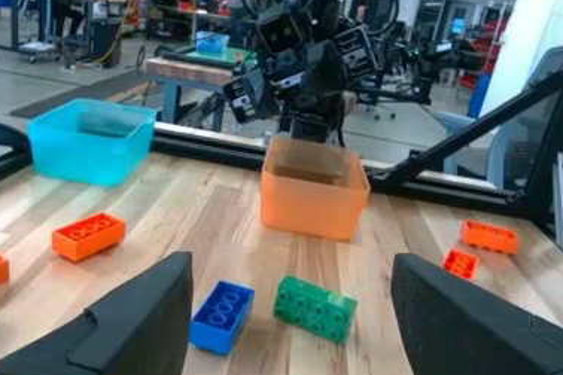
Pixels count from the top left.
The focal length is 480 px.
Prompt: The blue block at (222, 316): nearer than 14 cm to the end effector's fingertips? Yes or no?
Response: No

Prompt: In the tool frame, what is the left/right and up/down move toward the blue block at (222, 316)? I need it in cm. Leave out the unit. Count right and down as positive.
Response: -3.7, +15.5

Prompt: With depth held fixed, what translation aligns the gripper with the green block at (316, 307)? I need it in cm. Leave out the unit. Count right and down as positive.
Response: +3.6, +16.4

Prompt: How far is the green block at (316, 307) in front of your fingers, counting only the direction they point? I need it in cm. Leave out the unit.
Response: 23.8

